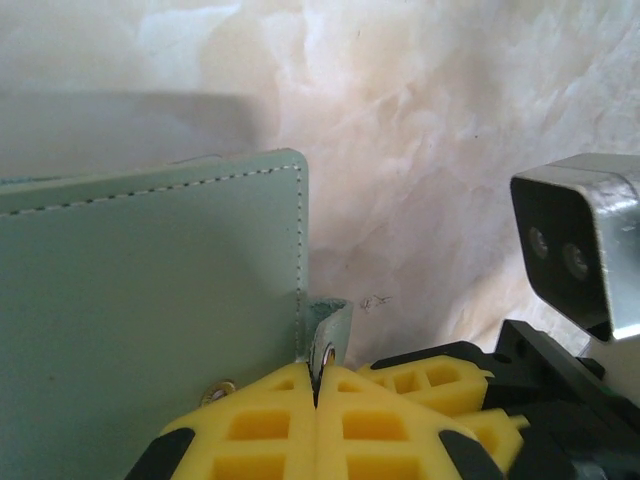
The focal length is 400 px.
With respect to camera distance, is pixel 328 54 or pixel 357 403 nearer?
pixel 357 403

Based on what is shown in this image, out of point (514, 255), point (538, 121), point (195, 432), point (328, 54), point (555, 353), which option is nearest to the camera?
point (195, 432)

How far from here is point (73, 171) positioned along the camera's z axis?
0.07 m

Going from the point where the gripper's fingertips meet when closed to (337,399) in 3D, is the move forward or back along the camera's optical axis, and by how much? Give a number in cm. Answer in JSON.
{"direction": "back", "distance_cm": 2.0}

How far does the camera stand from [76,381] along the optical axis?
0.07 meters

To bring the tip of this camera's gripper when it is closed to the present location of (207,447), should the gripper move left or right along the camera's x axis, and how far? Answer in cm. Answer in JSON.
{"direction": "left", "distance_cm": 1.7}

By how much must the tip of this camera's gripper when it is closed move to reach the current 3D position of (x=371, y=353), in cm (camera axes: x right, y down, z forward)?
(2.2, 0.9, 6.1)

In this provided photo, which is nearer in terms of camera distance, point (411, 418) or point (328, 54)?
point (411, 418)

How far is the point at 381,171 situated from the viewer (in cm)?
12.4

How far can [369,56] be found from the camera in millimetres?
106

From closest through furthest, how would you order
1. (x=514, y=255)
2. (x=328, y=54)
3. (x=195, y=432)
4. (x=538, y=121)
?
(x=195, y=432) < (x=328, y=54) < (x=538, y=121) < (x=514, y=255)

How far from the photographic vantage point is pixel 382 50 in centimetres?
10.8

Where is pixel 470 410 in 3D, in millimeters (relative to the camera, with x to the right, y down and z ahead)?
(47, 50, 118)

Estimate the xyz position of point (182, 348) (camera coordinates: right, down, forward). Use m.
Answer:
(-0.026, 0.021, 0.077)

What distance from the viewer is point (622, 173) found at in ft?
0.29

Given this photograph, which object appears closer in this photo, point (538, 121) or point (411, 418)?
point (411, 418)

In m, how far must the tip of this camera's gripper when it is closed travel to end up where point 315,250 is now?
0.04

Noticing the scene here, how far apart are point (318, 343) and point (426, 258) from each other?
8.1 centimetres

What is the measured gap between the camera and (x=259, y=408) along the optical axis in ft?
0.23

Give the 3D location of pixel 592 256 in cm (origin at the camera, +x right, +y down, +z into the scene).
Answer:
(6.5, 0.3, 9.1)

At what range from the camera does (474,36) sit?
0.13m

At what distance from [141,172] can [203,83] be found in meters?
0.03

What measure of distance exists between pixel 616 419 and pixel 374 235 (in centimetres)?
8.1

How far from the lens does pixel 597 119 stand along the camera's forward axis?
22.7 cm

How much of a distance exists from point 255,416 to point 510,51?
155mm

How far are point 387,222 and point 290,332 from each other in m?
0.06
